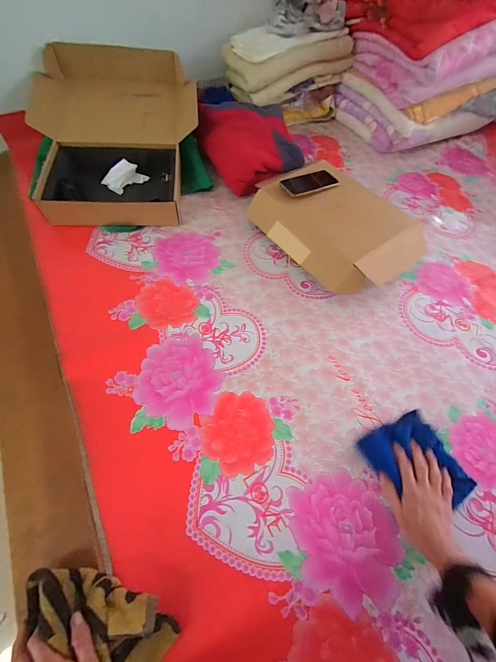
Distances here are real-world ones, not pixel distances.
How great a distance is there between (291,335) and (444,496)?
39.4 centimetres

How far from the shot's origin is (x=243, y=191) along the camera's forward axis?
0.873m

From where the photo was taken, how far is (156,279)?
2.367ft

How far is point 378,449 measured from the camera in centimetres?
53.3

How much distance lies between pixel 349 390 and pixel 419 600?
33.2 centimetres

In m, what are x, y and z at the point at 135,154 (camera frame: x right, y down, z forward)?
(-0.328, -0.514, 0.840)

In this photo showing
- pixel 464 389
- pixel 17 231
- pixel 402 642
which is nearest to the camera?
pixel 402 642

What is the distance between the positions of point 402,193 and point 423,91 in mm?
288

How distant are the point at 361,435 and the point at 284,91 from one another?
1.098 meters

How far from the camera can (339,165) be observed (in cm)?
96.5

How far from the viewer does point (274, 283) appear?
2.408 ft

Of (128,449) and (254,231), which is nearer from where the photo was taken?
(128,449)

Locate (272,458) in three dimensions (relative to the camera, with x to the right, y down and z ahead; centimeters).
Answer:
(4.6, 23.6, 53.4)

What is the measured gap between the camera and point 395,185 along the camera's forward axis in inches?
36.28

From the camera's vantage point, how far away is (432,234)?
0.832m

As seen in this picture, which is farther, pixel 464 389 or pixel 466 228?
pixel 466 228

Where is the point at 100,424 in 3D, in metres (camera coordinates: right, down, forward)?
(-0.283, 0.178, 0.552)

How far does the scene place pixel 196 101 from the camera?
2.697 feet

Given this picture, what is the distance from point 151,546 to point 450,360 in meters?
0.699

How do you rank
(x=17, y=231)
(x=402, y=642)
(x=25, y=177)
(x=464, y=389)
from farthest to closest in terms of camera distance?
1. (x=25, y=177)
2. (x=17, y=231)
3. (x=464, y=389)
4. (x=402, y=642)

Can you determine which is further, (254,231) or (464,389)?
(254,231)

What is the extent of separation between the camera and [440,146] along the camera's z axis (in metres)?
1.064

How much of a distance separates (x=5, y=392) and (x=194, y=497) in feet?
1.316
